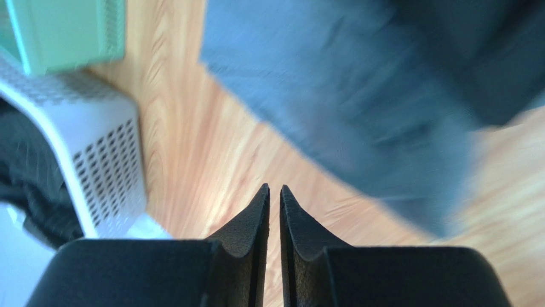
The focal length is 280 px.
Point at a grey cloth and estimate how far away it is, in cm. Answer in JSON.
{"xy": [316, 60], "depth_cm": 17.9}
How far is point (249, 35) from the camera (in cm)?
20.2
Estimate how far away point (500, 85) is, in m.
0.084
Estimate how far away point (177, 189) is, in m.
0.370
